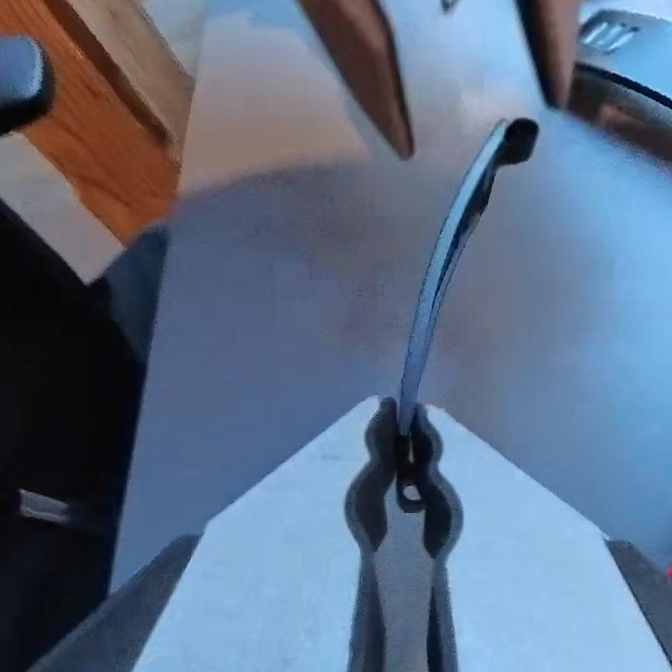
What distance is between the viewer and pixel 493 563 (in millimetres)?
85

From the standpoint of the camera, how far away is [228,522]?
0.097m

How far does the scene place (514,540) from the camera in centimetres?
8.9

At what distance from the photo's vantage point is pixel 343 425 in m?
0.125

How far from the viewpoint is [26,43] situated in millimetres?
455

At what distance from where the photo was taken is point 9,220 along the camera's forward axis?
28.7 cm

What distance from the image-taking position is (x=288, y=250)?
25.2 cm

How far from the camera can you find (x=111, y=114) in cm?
98.6

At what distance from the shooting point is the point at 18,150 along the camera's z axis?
198.8cm
